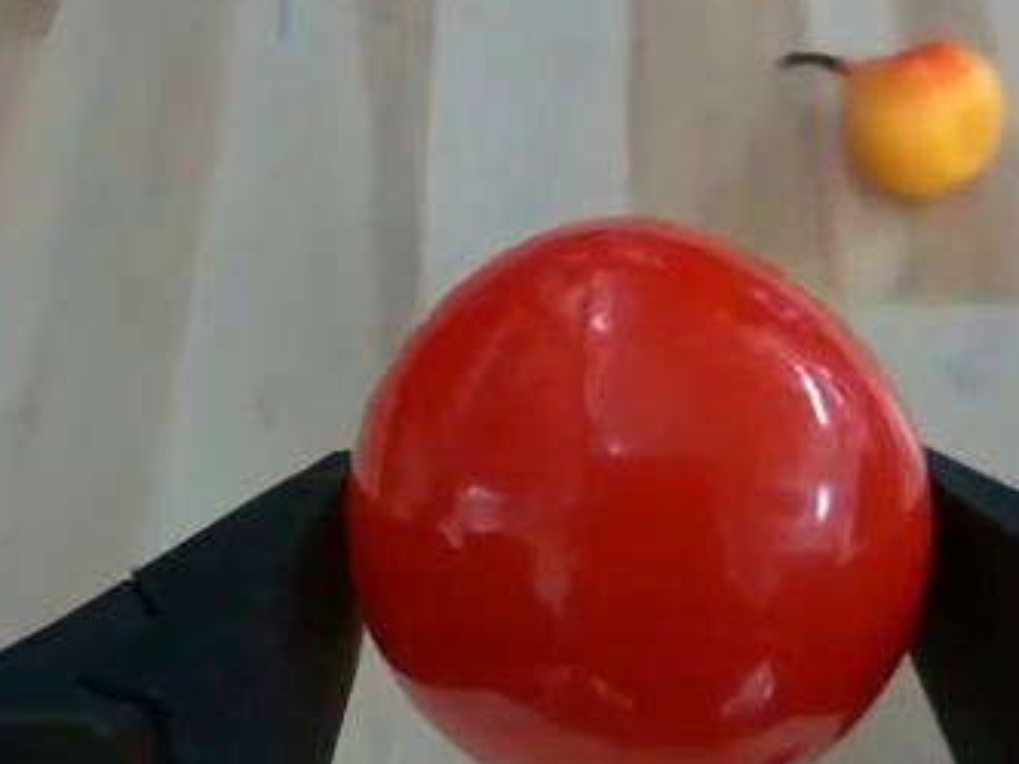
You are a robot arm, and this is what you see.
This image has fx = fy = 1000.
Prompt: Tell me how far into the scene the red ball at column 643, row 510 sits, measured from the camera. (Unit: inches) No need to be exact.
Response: 3 in.

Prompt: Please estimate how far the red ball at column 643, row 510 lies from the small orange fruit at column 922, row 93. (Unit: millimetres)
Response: 155 mm.

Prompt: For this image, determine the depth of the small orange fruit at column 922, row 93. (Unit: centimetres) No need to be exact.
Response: 20 cm.

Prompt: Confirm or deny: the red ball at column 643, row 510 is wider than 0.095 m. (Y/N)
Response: N.

